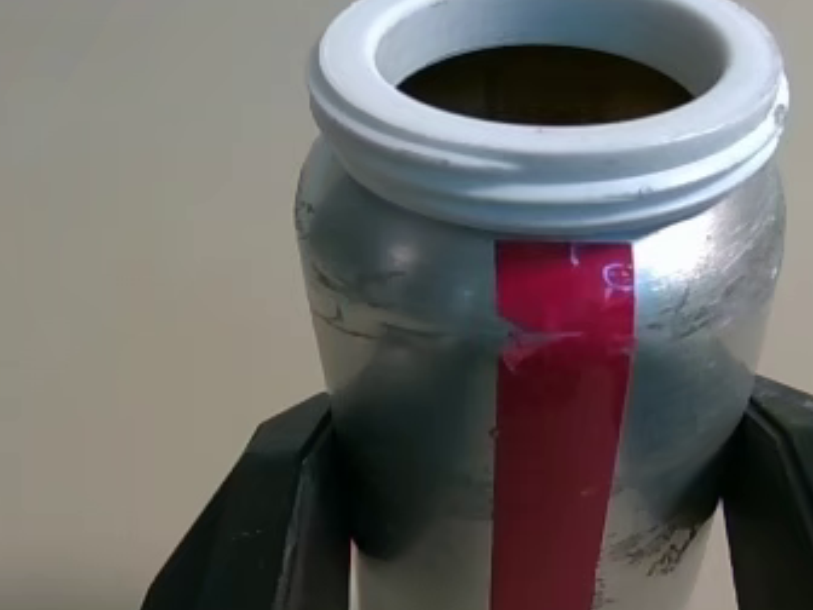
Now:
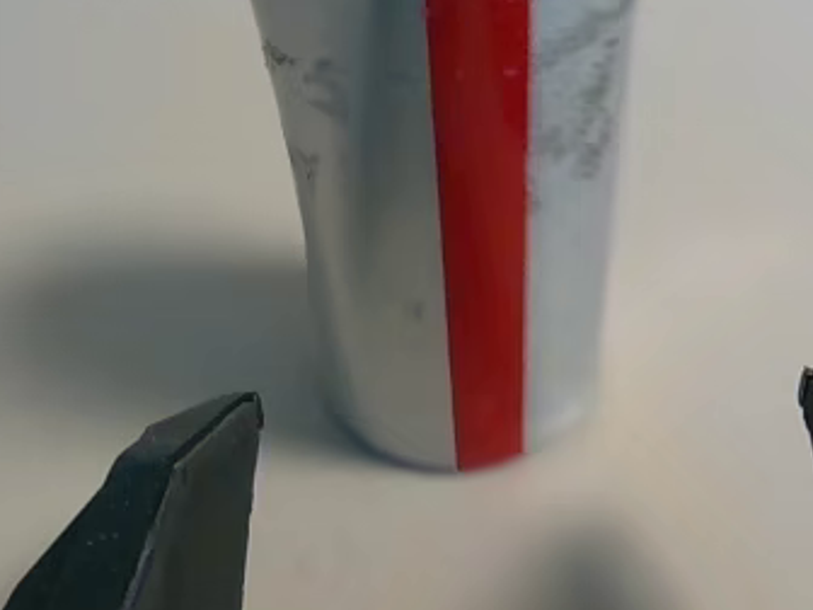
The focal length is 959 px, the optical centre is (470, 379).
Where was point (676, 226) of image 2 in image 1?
out of view
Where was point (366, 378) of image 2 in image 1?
out of view
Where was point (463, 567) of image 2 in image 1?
out of view
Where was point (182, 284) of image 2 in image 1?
out of view
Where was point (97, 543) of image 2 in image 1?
on the gripper
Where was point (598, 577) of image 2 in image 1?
out of view
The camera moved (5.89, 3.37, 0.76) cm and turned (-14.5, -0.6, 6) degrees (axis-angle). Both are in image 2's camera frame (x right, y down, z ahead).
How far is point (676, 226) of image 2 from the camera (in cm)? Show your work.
Same point in image 1: out of view, so can't triangulate
Depth ≈ 20.6 cm
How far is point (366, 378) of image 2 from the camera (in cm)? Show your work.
Same point in image 1: out of view, so can't triangulate
Depth ≈ 15.1 cm
